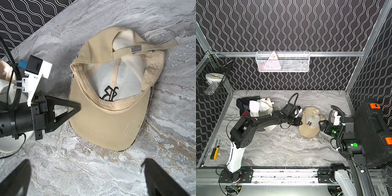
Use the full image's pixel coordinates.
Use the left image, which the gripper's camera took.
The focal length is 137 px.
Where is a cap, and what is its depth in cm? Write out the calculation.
Location: (111, 121)
Edges: (87, 140), (133, 32)
Span in the image = sqrt((133 - 87)**2 + (140 - 32)**2) = 117 px
Actual span ~ 26.3 cm
Distance from the camera = focal length * actual span / span in the image = 137 * 26.3 / 117 = 30.8 cm
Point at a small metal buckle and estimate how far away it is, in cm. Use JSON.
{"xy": [136, 49], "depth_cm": 29.4}
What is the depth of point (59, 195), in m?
0.35
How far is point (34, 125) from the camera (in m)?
0.27
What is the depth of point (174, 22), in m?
0.30
